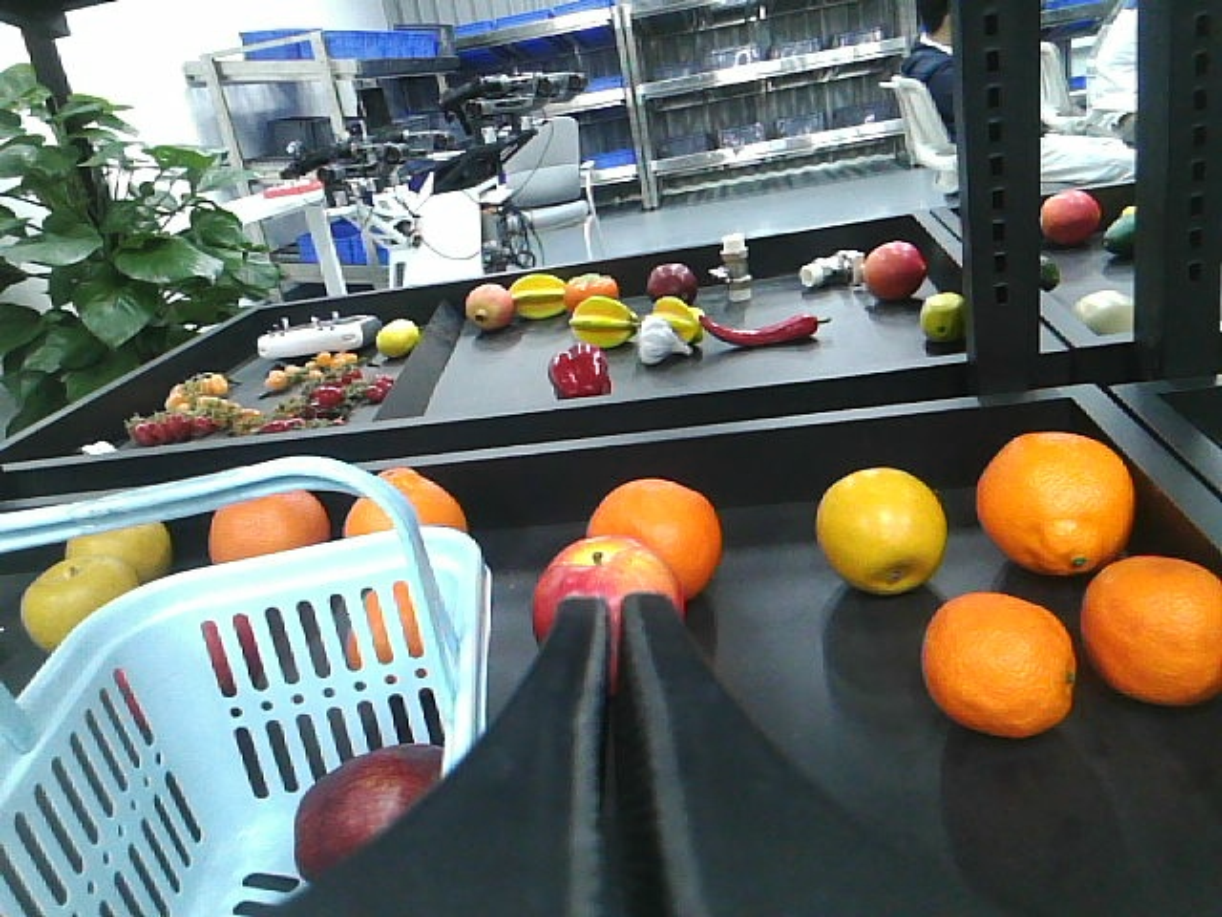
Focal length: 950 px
If a robot that mixes up left and right were told to grab the one on the right in this view, which of the lemon or the plant would it grab? Answer: the plant
Suppose a depth-based mist overlay is applied to the picture. Which of the plant or the lemon would be hidden more by the mist? Answer: the plant
In image coordinates where x increases rightward, what sign, negative or positive, does the horizontal displacement from the big orange at (1152,610) to the lemon have? Answer: negative
Compared with the lemon, does the plant have more room between it and the photo's bottom edge? Answer: yes
Would nudging the camera leftward bring the plant closer to the middle of the view? Answer: yes
From the camera's view, which side of the apple faces away from the big orange at (1152,610), left or right, so a sideways reach there won't hit the big orange at (1152,610)? Answer: left
